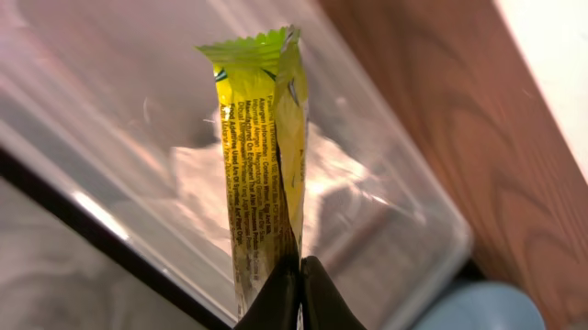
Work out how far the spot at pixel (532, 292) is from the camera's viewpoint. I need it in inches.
It's 14.4 inches away.

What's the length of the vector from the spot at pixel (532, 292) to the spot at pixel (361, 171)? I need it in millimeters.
Roughly 294 millimeters.

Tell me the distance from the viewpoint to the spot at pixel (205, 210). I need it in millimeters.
Maybe 236 millimeters.

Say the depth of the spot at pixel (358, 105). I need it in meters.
Depth: 0.263 meters.

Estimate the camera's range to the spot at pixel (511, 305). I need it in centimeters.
30.5 centimeters from the camera.

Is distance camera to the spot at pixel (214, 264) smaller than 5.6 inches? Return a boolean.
false

